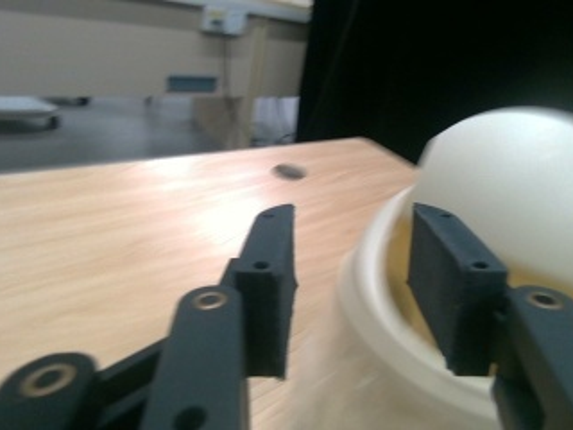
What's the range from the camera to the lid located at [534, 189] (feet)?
0.5 ft.

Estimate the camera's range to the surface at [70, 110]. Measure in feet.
6.7 ft.

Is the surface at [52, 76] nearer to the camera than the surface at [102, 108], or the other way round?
The surface at [52, 76].

